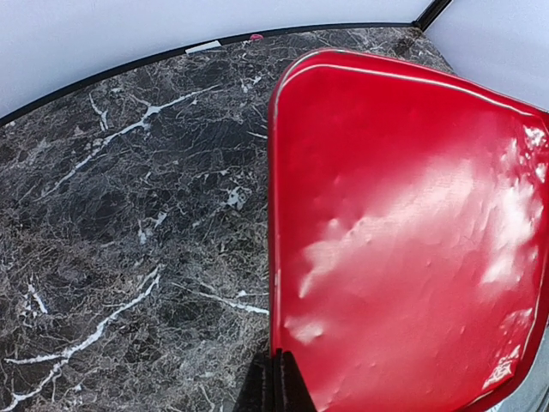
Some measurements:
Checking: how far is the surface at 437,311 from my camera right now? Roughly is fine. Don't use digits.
thirteen centimetres

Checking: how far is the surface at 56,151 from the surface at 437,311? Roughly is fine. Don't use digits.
forty-two centimetres

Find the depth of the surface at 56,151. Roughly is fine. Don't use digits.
thirty centimetres

